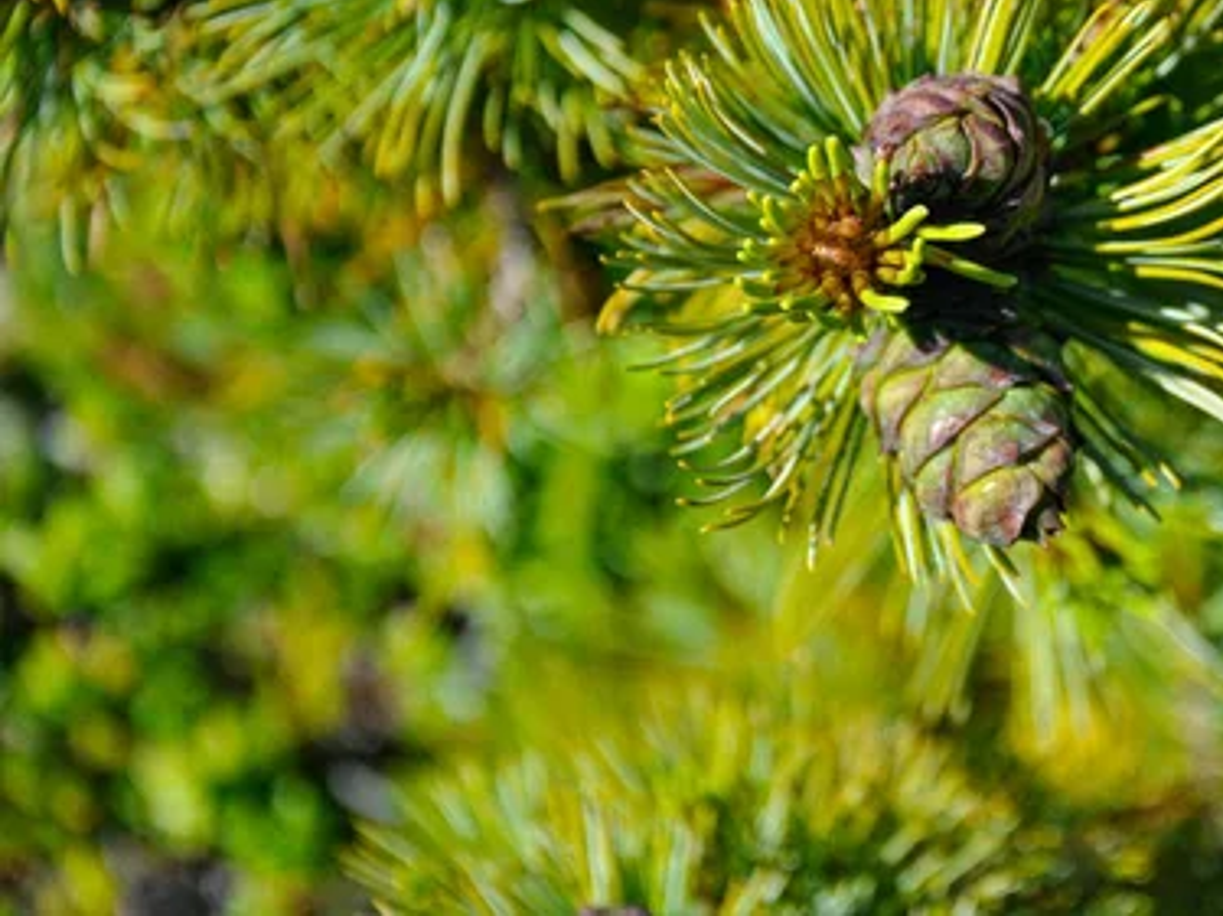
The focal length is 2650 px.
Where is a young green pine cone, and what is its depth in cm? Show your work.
Pixel: (973, 431)
Edge pixels: (882, 337), (1058, 529)
Span in pixels = √((1058 - 882)² + (529 - 337)²) = 260 px
Actual span ≈ 3.4 cm
Distance = focal length × actual span / span in pixels = 2650 × 3.4 / 260 = 34.7 cm
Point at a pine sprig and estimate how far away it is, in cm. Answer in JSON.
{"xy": [1117, 197], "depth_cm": 36.6}
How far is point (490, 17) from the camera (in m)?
0.40
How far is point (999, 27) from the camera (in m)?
0.36
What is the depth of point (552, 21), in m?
0.40
